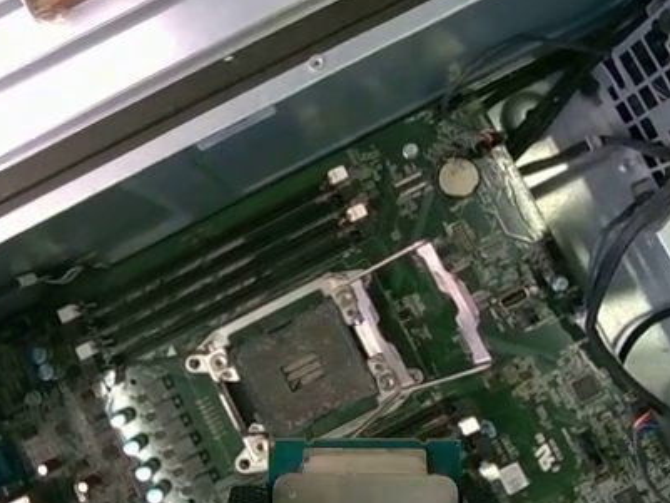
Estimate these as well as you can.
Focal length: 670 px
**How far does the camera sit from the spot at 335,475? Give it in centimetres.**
15.1 cm.

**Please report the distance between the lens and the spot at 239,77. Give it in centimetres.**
18.8 cm.

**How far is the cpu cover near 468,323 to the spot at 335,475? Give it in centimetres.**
14.1 cm.

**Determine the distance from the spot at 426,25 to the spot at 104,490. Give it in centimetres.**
26.9 cm.

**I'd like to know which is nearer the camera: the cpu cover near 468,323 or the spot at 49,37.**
The cpu cover near 468,323.

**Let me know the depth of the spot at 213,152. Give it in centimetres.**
24.6 cm.

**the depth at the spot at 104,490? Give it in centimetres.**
32.8 cm.

